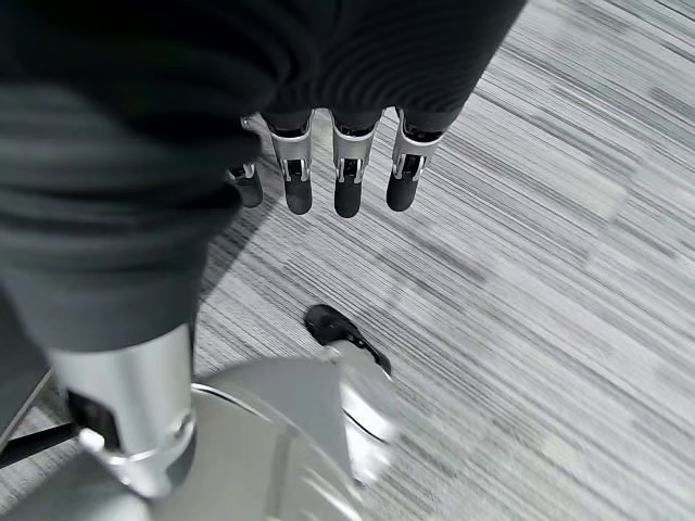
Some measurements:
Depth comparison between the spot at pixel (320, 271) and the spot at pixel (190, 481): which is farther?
I'd go with the spot at pixel (320, 271).

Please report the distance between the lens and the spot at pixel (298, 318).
Estimated at 63.2 cm.

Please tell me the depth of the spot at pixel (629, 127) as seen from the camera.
About 65.1 cm from the camera.

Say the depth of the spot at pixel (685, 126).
Somewhere near 64.4 cm.

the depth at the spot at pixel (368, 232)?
Somewhere near 64.8 cm.

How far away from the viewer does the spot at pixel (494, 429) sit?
Estimated at 57.5 cm.

